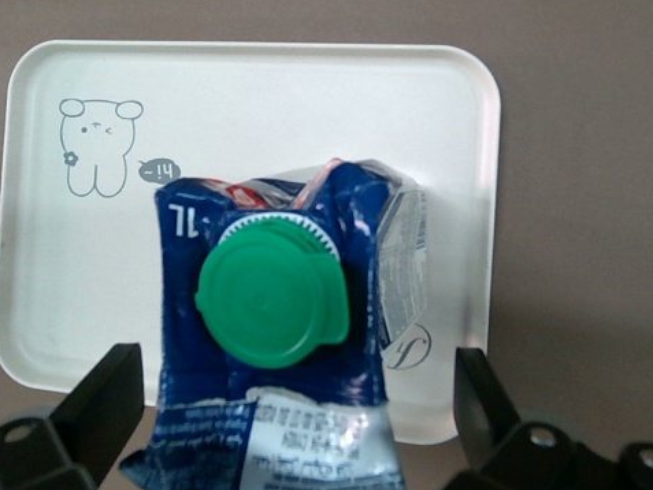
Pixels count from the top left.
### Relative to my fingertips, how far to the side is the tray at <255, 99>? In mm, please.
left by 39 mm

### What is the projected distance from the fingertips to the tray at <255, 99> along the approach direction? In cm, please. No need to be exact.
17 cm

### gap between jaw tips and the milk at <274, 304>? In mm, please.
60 mm

